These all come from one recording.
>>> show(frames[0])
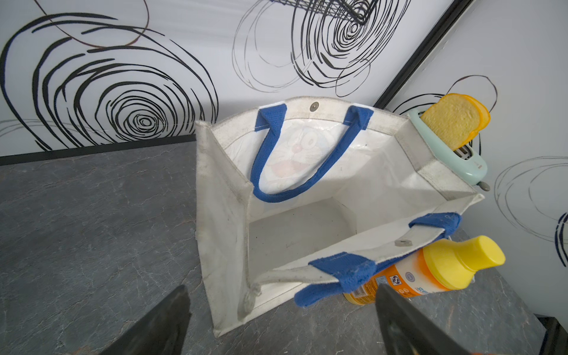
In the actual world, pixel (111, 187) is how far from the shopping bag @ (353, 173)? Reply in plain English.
Estimated: 0.436 meters.
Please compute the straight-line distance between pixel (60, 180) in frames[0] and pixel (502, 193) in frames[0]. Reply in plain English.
My estimate is 0.992 meters.
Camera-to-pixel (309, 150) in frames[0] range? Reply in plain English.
Close to 0.326 meters.
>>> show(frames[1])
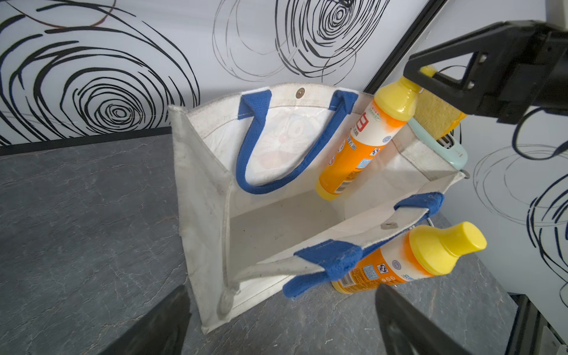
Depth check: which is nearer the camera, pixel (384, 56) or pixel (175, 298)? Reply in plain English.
Pixel (175, 298), by the look of it.
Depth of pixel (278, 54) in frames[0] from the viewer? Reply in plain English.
Maybe 0.435 meters.
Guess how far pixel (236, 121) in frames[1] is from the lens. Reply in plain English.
Close to 0.210 meters.
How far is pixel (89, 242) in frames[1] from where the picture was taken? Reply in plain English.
It's 0.280 meters away.
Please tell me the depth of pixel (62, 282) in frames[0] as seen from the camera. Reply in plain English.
Roughly 0.261 meters from the viewpoint.
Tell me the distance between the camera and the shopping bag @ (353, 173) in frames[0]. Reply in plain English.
I'd say 0.391 meters.
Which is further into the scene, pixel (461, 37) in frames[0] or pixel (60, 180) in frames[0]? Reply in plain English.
Probably pixel (461, 37) in frames[0].
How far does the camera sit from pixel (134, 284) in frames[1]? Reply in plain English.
The depth is 0.274 meters.
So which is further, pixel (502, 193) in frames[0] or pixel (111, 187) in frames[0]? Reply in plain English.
I'd go with pixel (502, 193) in frames[0].
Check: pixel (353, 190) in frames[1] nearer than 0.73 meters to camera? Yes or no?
Yes.
